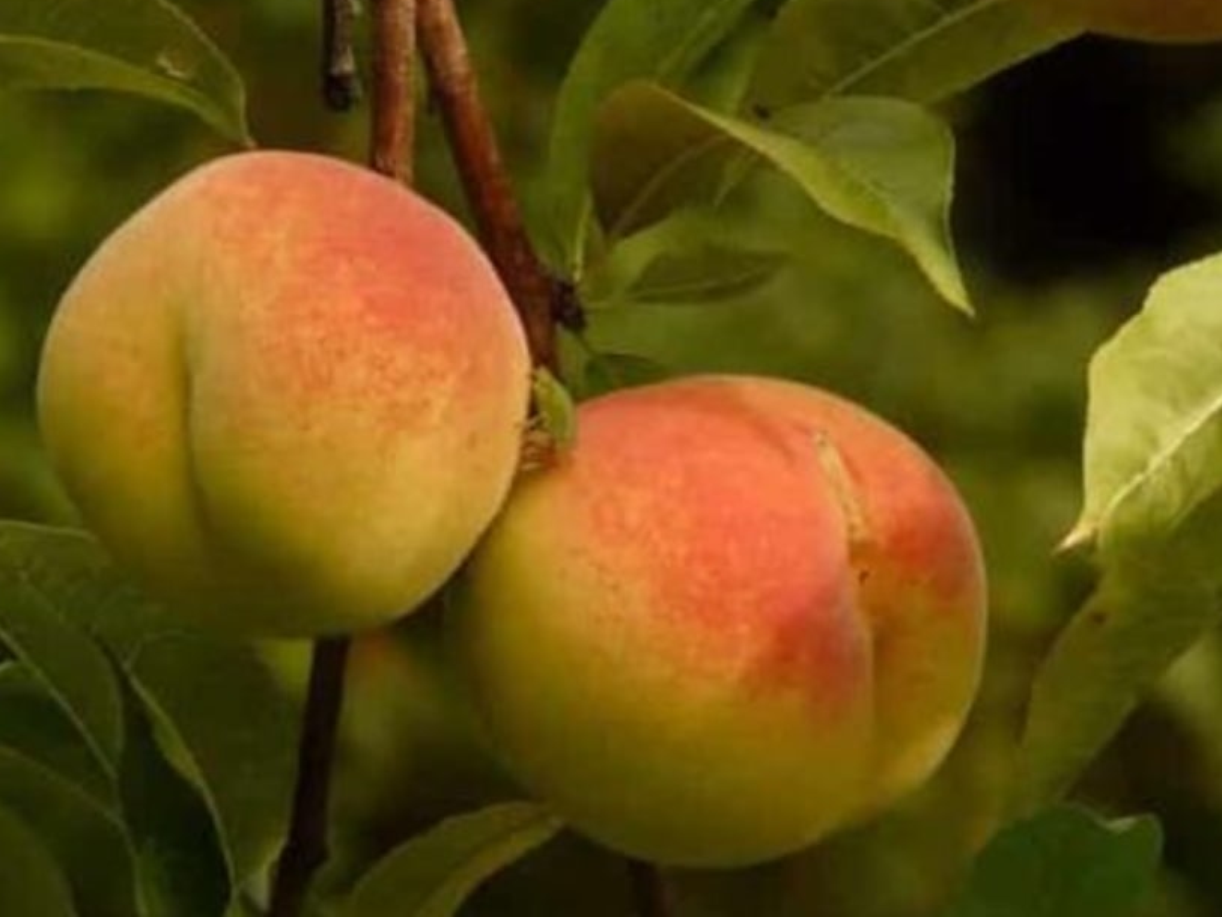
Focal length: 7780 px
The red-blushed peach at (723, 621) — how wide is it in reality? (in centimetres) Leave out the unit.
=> 7.0
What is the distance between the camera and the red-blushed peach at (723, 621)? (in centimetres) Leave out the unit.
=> 104.2
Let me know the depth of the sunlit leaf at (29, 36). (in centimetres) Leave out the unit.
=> 111.1
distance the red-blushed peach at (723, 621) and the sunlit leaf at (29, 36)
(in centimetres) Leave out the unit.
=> 14.8
